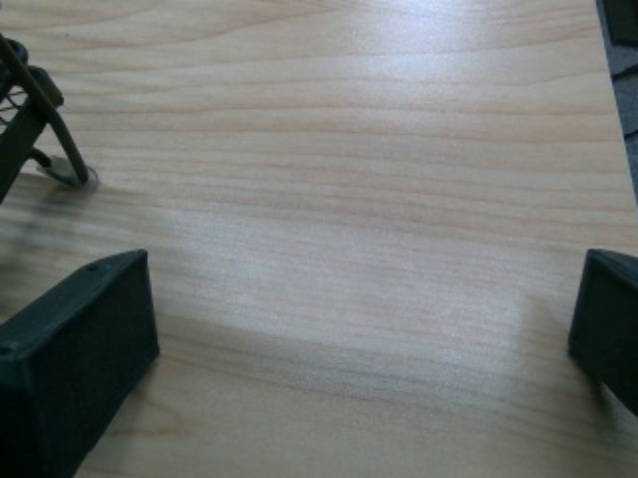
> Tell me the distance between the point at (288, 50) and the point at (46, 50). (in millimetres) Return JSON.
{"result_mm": 118}
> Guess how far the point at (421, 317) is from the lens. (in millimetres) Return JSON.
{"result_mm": 139}
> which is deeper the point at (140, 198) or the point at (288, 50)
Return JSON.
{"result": "point at (288, 50)"}
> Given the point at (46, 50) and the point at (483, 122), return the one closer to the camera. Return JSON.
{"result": "point at (483, 122)"}
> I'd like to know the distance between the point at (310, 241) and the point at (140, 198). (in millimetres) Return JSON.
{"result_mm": 69}
